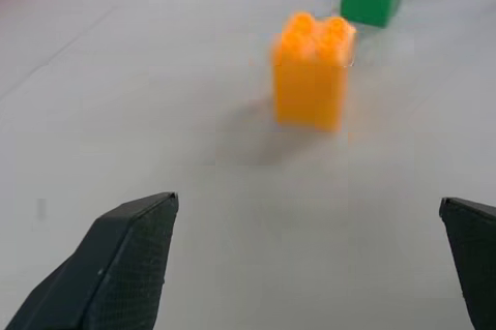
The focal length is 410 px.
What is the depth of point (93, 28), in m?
0.286
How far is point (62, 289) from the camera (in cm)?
6.0
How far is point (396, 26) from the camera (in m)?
0.252
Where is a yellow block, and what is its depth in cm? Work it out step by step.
Pixel: (313, 52)
Edges: (301, 124), (317, 22)
Size in the image = sqrt((317 - 301)**2 + (124 - 22)**2) = 103 px
Real size ~ 4.7 cm
Distance = focal length * real size / size in the image = 410 * 4.7 / 103 = 18.7 cm
